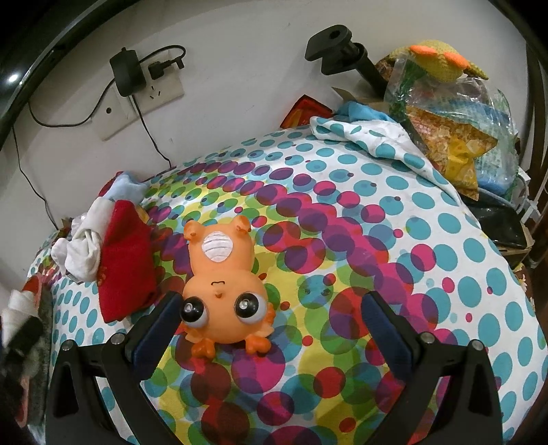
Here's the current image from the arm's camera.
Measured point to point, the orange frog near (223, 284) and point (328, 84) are thirteen inches apart.
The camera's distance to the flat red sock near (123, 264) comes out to six inches.
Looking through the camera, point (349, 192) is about seven inches away.
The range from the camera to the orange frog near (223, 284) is four inches.
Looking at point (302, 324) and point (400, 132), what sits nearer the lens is point (302, 324).
